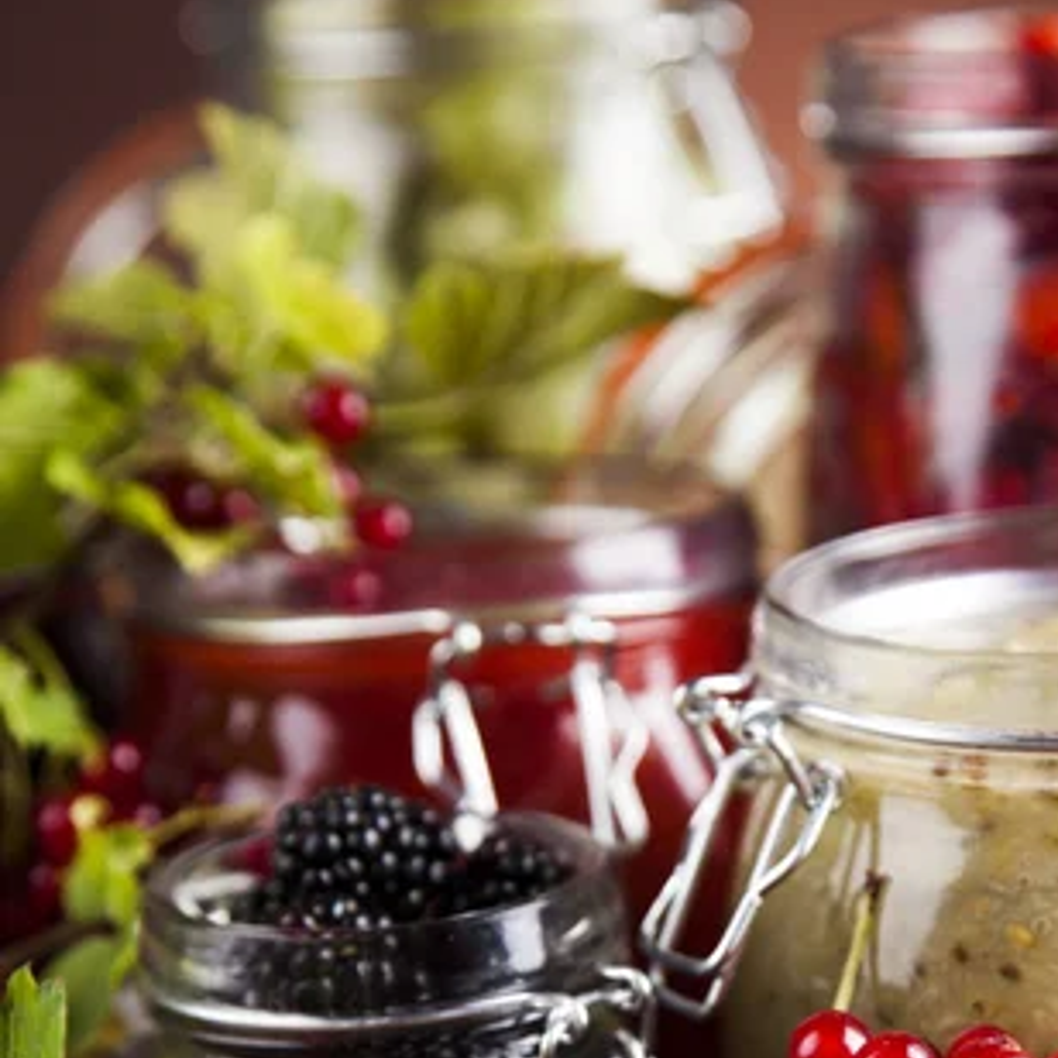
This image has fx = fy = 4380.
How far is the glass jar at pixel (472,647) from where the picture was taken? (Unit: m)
I'd estimate 0.657 m.
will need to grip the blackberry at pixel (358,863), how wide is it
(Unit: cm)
I'd say 1.9 cm.
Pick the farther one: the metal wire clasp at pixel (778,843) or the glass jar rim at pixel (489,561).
It's the glass jar rim.
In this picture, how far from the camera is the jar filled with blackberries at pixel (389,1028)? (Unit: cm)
Depth: 57.0 cm.
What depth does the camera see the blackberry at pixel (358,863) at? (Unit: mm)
Its depth is about 581 mm.
